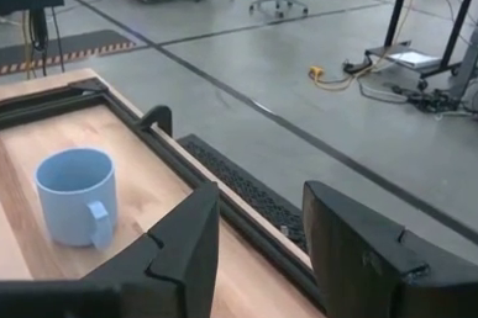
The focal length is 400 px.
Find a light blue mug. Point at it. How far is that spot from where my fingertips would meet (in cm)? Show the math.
Where the fingertips would meet: pixel (261, 194), depth ≈ 10.9 cm
Light blue mug: pixel (75, 196), depth ≈ 41.4 cm
Ahead = object depth - fingertip depth = 41.4 - 10.9 = 30.5 cm
Right of the fingertips ≈ -16.2 cm
Down from the fingertips ≈ 5.4 cm
Total distance = sqrt(ahead^2 + right^2 + down^2) = sqrt(30.5^2 + (-16.2)^2 + 5.4^2) = 35.0 cm
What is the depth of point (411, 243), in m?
0.069
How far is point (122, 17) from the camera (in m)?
4.058
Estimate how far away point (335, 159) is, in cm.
211.7
